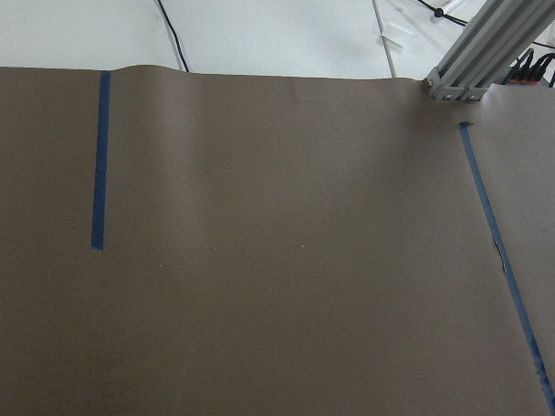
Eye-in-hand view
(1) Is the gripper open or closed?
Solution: No gripper is visible
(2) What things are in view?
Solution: Brown surface, blue tape strips, metal post, cables
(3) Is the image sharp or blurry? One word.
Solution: Sharp
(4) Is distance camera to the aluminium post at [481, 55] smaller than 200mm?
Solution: no
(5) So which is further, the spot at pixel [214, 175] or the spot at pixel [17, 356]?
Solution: the spot at pixel [214, 175]
